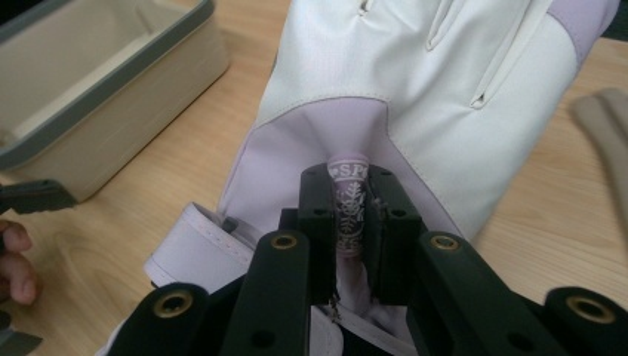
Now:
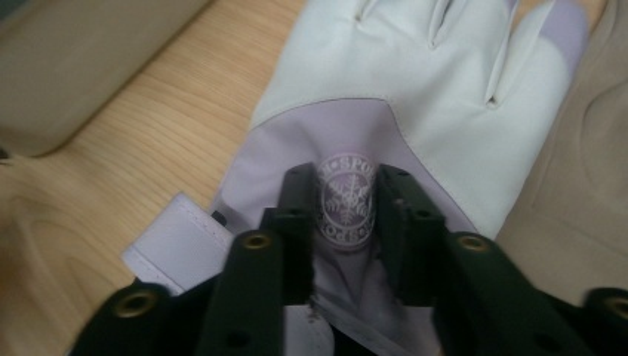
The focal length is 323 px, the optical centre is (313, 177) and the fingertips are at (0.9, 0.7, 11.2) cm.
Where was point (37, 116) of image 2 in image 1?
[81, 177]
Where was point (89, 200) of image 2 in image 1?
[111, 233]
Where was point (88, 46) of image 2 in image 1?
[117, 133]
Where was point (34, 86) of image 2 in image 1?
[83, 159]
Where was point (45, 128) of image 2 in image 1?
[84, 185]
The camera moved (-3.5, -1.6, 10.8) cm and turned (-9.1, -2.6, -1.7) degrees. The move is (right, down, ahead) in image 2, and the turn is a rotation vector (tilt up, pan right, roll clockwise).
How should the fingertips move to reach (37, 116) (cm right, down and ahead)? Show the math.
Match in image 1: (81, 177)
Lens distortion: small
Corrected for the turn = (81, 177) rotated by (9.1, 2.6, 1.7) degrees = (100, 119)
Parallax in x = 100 - 37 = 63 px
Pixels from centre = 100 - 313 = -213 px
Depth = (focal length * move right - pixels from centre * move ahead) / parallax = (323 * (-3.5) - (-213) * 10.8) / 63 = (-1130.5 - (-2300.4)) / 63 = 1169.9 / 63 = 18.6 cm
Right of the camera = (x - centre x) * depth / focal length = (37 - 313) * 18.6 / 323 = -15.9 cm
Down from the camera = (y - centre y) * depth / focal length = (116 - 177) * 18.6 / 323 = -3.5 cm
From the fingertips = (right, down, depth) - fingertips = (-15.9, -3.5, 18.6) - (0.9, 0.7, 11.2) = (-16.8, -4.2, 7.4) cm
Would closing now pinch that exact spot? no
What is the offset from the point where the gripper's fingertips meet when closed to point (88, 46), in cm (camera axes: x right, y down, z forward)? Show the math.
Match in image 1: (117, 133)
Lens distortion: small
Corrected for the turn = (117, 133) rotated by (9.1, 2.6, 1.7) degrees = (132, 75)
Parallax in x = 132 - 88 = 44 px
Pixels from centre = 132 - 313 = -181 px
Depth = (focal length * move right - pixels from centre * move ahead) / parallax = (323 * (-3.5) - (-181) * 10.8) / 44 = (-1130.5 - (-1954.8)) / 44 = 824.3 / 44 = 18.7 cm
Right of the camera ~ -13.2 cm
Down from the camera ~ -7.6 cm
From the fingertips = (right, down, depth) - fingertips = (-13.2, -7.6, 18.7) - (0.9, 0.7, 11.2) = (-14.1, -8.3, 7.5) cm
Would closing now pinch that exact spot? no
